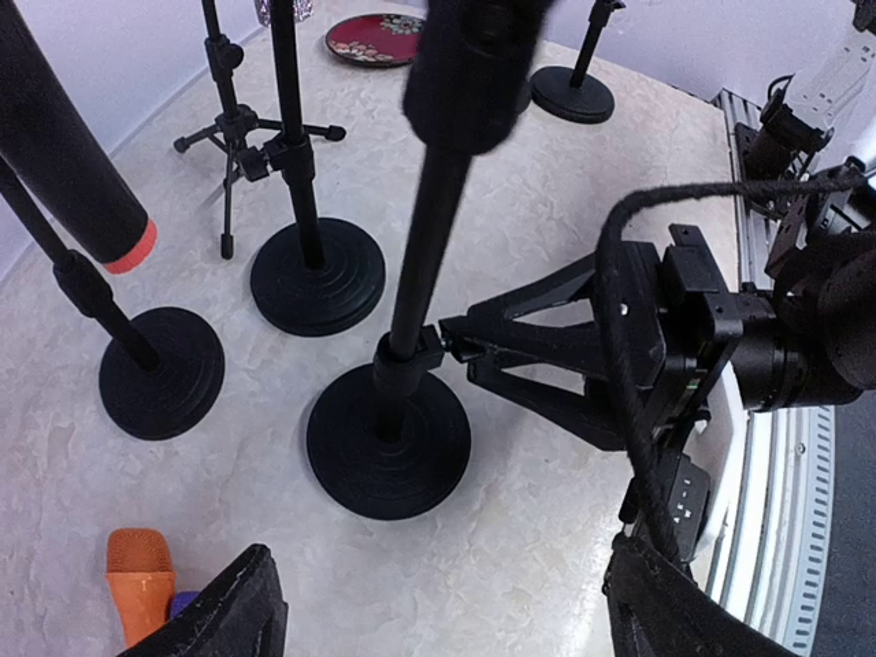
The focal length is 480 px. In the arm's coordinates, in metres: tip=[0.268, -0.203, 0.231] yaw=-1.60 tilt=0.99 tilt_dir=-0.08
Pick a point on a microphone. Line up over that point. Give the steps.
Microphone: pixel (49, 147)
Spot straight below the gripper: (421, 580)
Offset right in the picture ≈ -0.143 m
Offset up in the picture ≈ 0.120 m
Picture right, in the arm's axes = (cos(yaw), sin(yaw)) = (cos(-1.60), sin(-1.60)) = (-0.029, -1.000)
Picture up, in the arm's axes = (-sin(yaw), cos(yaw)) = (1.000, -0.029)
Move = offset right * picture right + offset up * picture up = -0.143 * (-0.029, -1.000) + 0.120 * (1.000, -0.029) = (0.124, 0.140) m
Target = tip + move = (0.268, -0.203) + (0.124, 0.140) = (0.392, -0.063) m
Length of the move = sqrt(0.124^2 + 0.140^2) = 0.187 m
Lined up already (within 0.02 m)? 0.187 >= 0.02, so no
